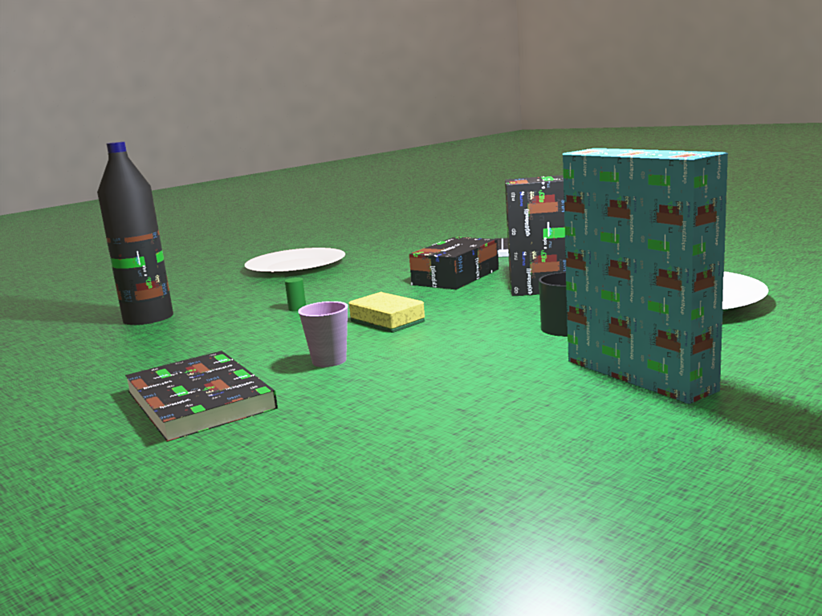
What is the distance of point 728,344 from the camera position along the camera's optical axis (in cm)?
101.3

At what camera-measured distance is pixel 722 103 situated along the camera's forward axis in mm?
4265

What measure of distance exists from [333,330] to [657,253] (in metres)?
0.435

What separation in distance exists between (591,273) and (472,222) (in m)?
1.113

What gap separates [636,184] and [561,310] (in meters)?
0.286

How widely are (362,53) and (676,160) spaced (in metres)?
3.670

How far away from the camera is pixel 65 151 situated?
3178 millimetres

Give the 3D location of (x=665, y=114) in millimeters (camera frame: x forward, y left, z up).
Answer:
(4512, -1501, 1142)

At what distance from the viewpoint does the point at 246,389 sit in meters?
0.934

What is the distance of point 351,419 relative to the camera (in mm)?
882

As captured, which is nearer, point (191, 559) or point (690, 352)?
point (191, 559)

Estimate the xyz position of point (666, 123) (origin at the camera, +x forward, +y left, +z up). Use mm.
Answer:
(4522, -1509, 1092)

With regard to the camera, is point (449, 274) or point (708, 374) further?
point (449, 274)

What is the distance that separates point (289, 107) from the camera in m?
3.917

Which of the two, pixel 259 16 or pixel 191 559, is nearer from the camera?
pixel 191 559

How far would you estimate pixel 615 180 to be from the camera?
0.865 meters

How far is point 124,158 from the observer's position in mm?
1294
